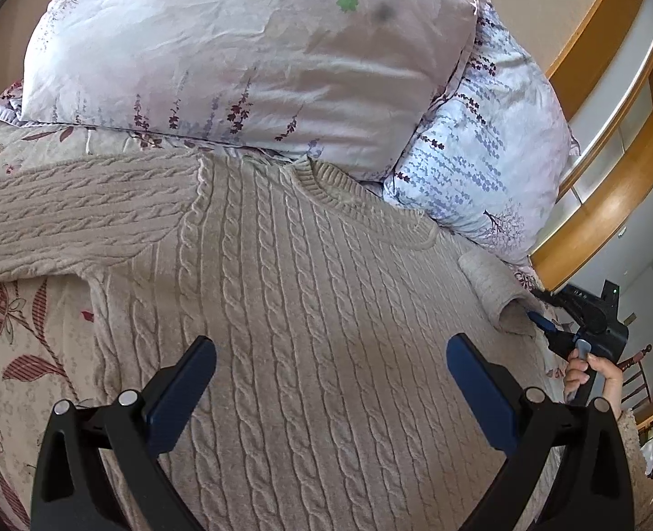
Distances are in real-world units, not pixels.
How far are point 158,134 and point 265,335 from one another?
0.24 m

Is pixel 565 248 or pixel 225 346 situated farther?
pixel 565 248

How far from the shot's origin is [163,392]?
0.228ft

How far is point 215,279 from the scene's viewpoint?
0.17 metres

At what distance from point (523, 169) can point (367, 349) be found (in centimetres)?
41.9

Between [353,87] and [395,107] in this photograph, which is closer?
[353,87]

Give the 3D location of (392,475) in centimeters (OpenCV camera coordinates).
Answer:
(4.1, 13.5, 13.8)

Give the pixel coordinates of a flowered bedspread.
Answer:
[17, 351]

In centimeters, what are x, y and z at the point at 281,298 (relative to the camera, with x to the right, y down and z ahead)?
(-3.1, 2.3, 19.2)

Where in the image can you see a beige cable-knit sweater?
(312, 260)

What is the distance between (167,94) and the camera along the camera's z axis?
0.627 feet

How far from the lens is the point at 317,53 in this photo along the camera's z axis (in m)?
0.21

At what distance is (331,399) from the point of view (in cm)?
15.9

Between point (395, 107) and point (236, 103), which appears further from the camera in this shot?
point (395, 107)

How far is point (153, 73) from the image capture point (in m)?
0.17

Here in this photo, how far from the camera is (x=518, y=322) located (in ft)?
1.08

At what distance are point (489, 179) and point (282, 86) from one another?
0.33 m

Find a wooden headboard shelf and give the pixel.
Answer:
[606, 169]

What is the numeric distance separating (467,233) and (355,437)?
0.40 meters

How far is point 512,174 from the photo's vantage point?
37.1cm
